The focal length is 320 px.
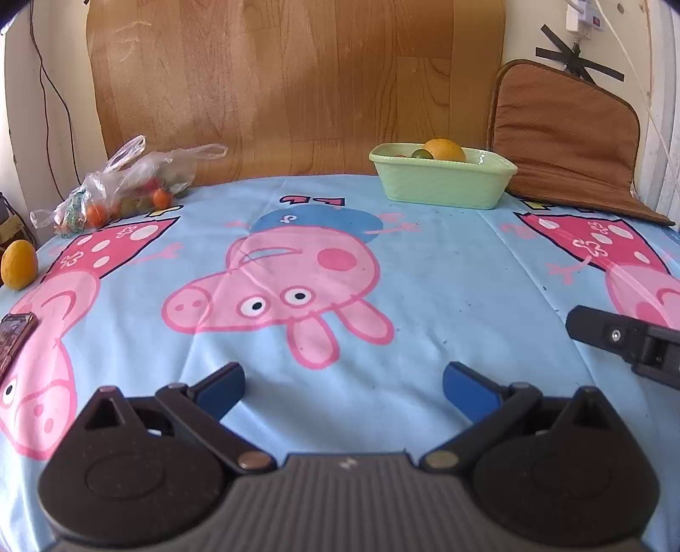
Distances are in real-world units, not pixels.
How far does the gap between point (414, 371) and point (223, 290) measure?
0.143 metres

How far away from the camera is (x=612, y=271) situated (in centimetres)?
21.3

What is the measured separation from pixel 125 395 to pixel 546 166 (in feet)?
2.066

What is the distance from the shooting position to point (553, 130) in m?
0.408

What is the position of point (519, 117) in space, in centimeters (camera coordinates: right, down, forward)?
(28.4, -28.8, 40.9)

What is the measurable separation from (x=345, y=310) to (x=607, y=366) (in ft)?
0.557

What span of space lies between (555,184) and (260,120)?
0.490 meters

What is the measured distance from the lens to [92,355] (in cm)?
15.9

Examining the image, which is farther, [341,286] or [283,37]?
[283,37]

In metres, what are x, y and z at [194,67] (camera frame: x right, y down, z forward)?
(-0.256, -0.374, 0.382)

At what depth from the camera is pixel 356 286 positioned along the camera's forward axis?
212 millimetres

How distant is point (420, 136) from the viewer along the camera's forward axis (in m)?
0.466

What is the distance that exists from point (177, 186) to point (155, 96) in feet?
0.702

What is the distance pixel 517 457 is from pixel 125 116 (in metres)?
0.696

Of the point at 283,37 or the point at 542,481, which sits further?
the point at 283,37

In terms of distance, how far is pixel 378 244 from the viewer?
0.258m

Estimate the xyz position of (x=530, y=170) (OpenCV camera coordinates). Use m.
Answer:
(0.309, -0.208, 0.446)

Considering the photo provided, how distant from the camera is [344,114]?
0.447 metres

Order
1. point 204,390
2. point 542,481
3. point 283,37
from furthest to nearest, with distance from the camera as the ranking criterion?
point 283,37
point 204,390
point 542,481

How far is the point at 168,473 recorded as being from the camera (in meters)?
0.048

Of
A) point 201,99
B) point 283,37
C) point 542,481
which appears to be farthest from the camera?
point 201,99

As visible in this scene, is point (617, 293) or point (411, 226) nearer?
point (617, 293)

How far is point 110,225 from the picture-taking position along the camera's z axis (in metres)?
0.353
